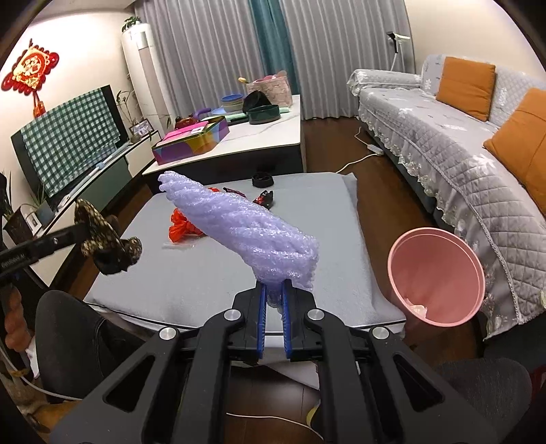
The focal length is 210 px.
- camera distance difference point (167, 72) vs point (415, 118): 43.0 inches
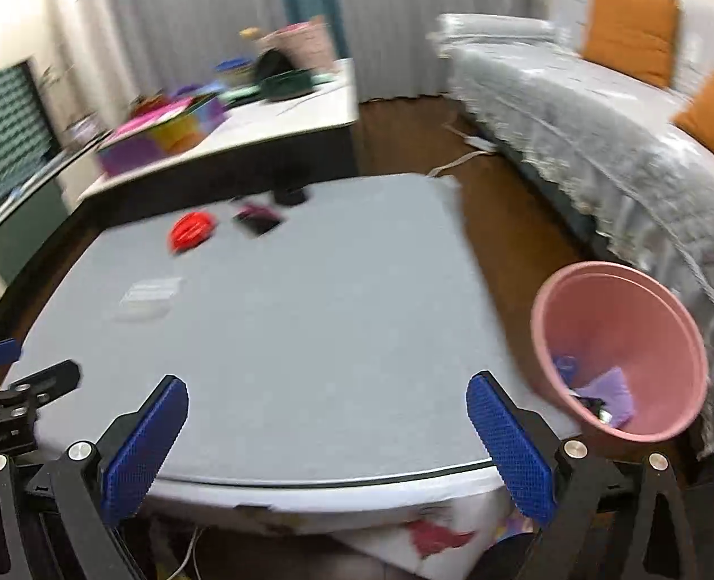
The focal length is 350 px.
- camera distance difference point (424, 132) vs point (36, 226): 20.9 inches
